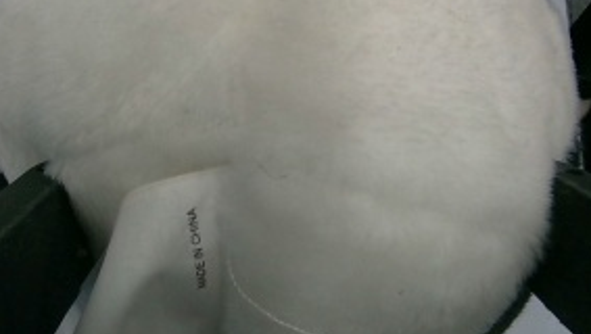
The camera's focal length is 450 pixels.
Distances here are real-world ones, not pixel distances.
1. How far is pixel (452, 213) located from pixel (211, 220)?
3.4 cm.
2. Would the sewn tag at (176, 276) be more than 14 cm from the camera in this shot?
No.
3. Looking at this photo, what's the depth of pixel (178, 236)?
6.7 cm.
